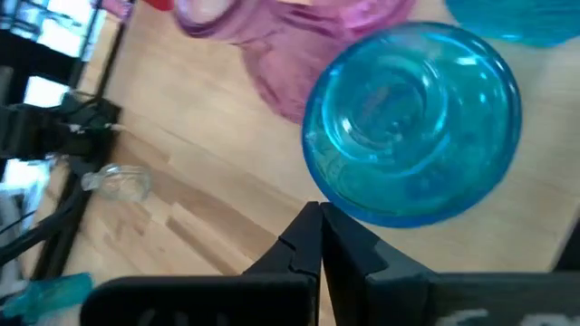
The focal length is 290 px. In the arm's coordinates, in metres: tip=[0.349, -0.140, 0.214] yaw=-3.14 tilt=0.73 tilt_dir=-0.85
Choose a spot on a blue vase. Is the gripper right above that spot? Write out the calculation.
Blue vase: at (538, 23)
Where the gripper would land: (378, 213)
Offset right in the image ≈ 0.081 m
Offset up in the image ≈ 0.085 m
Image right, in the arm's axes = (cos(yaw), sin(yaw)) = (cos(-3.14), sin(-3.14)) = (-1.000, -0.002)
Image up, in the arm's axes = (-sin(yaw), cos(yaw)) = (0.002, -1.000)
Move = offset right × image right + offset up × image up = 0.081 × (-1.000, -0.002) + 0.085 × (0.002, -1.000) = (-0.081, -0.085) m
Goal = tip + move = (0.349, -0.140) + (-0.081, -0.085) = (0.268, -0.225) m
Length of the move = √((-0.081)² + (-0.085)²) = 0.117 m
Lined up (within 0.02 m)? 0.117 ≥ 0.02, so no
